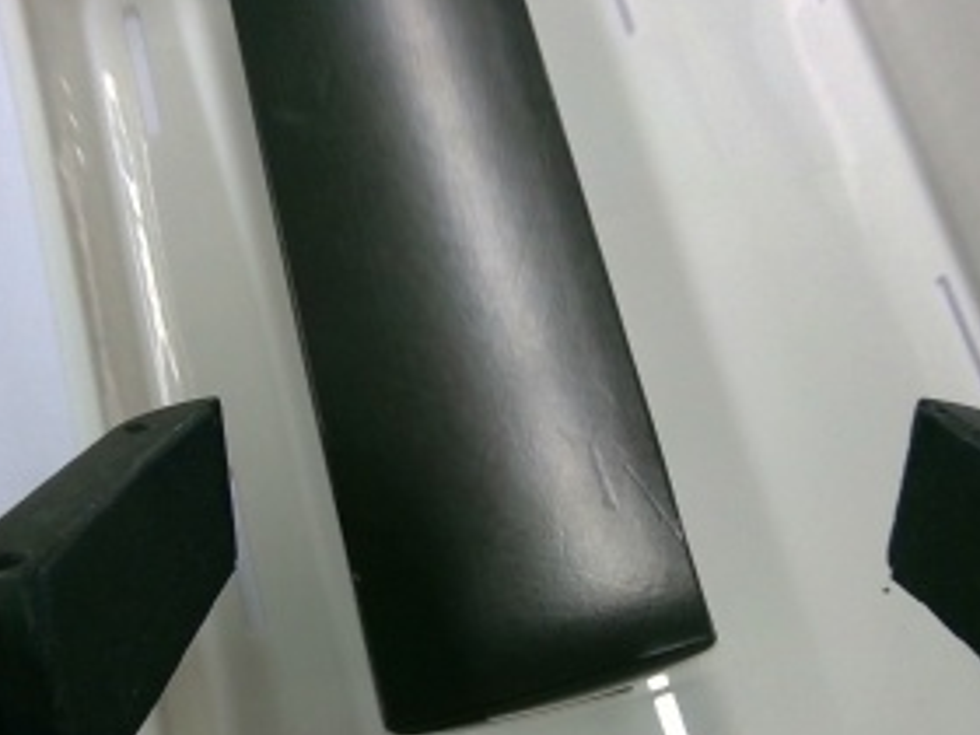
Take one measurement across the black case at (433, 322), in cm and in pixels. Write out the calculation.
True span ≈ 4.6 cm
Opposite edges: (307, 354), (606, 279)
Span in the image = √((606 − 307)² + (354 − 279)²) = 308 px
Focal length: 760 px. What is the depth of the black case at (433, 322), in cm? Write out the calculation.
Distance from the camera = focal length × true span / span in the image = 760 × 4.6 / 308 = 11.4 cm
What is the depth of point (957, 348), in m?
0.182
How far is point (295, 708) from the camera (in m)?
0.152
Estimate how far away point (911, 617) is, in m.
0.167
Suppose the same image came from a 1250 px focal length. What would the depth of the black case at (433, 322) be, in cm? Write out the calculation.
Distance from the camera = focal length × true span / span in the image = 1250 × 4.6 / 308 = 18.7 cm
